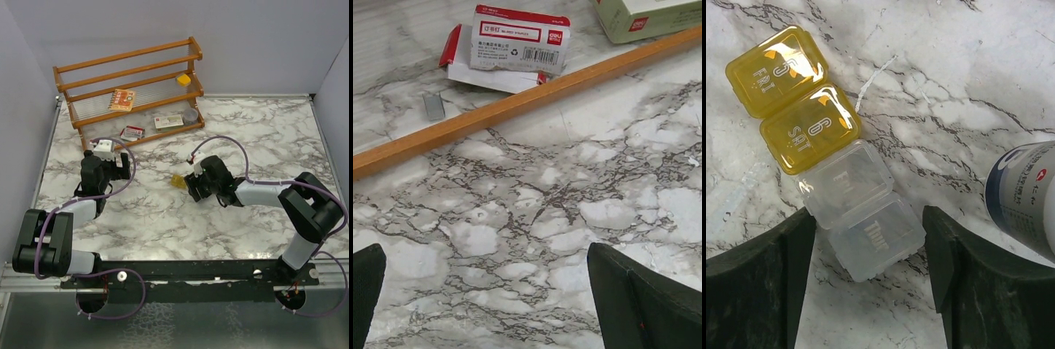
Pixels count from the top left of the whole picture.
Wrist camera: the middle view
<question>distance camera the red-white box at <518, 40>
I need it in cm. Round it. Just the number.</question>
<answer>24</answer>
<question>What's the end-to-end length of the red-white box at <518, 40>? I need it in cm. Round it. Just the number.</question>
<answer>7</answer>
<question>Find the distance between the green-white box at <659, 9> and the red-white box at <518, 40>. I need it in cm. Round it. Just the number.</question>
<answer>12</answer>
